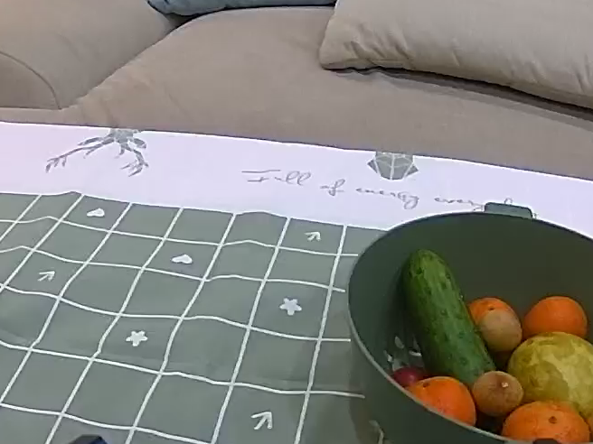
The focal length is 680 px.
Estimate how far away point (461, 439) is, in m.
0.29
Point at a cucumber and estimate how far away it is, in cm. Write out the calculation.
Pixel: (452, 349)
Endpoints: (415, 330), (465, 307)
Apparent span = √((465 - 415)² + (330 - 307)²) = 55 px
True span ≈ 3.2 cm
Depth = focal length · true span / apparent span = 680 · 3.2 / 55 = 39.6 cm
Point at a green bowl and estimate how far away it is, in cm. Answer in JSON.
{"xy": [517, 259], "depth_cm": 43.5}
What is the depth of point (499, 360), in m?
0.39
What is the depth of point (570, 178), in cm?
65.9
